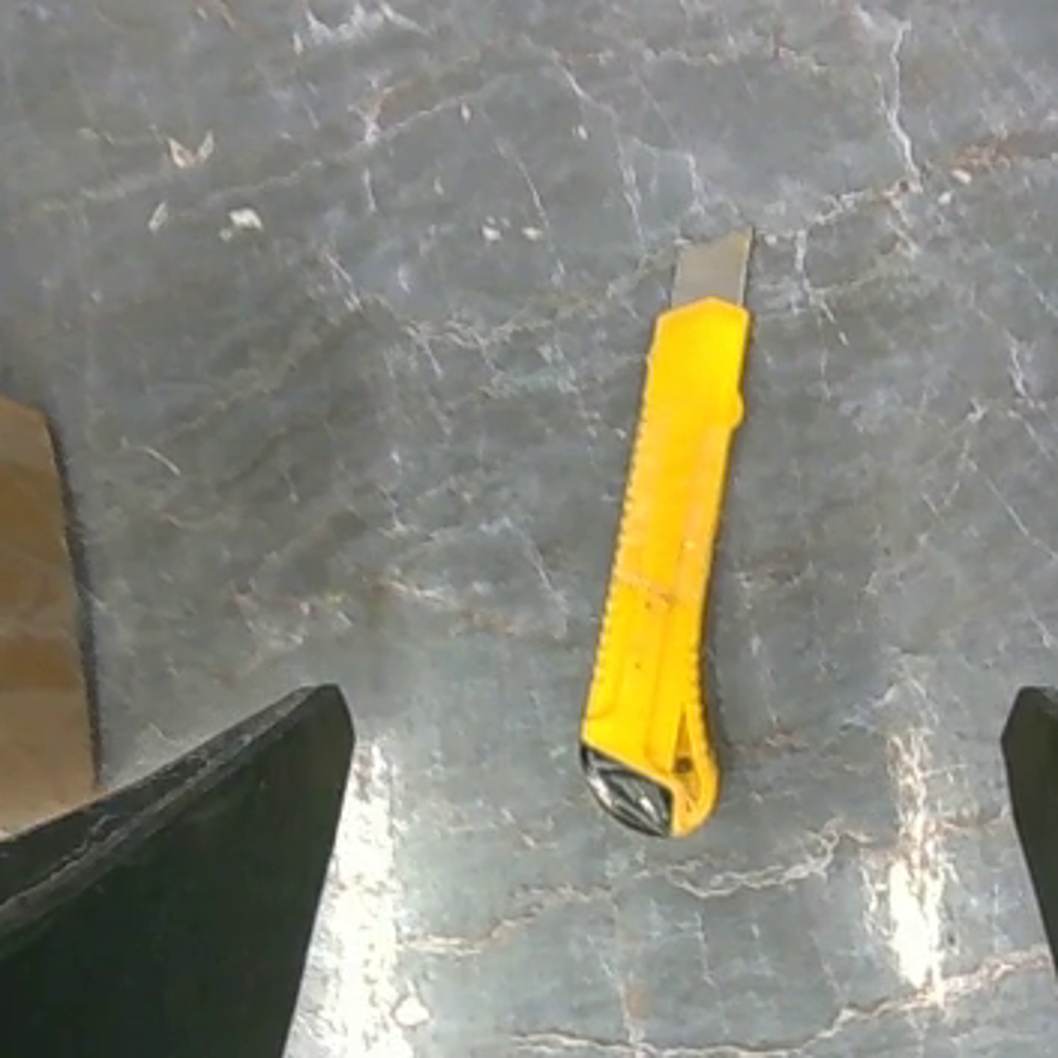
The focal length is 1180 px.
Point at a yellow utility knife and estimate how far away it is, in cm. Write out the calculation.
Pixel: (651, 771)
Edge pixels: (645, 831), (683, 251)
Span in the image = sqrt((683 - 645)^2 + (831 - 251)^2) = 581 px
Physical span ≈ 14.2 cm
Depth = focal length * physical span / span in the image = 1180 * 14.2 / 581 = 28.8 cm
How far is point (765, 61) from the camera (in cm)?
29.9
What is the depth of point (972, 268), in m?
0.292
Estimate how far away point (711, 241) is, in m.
0.295
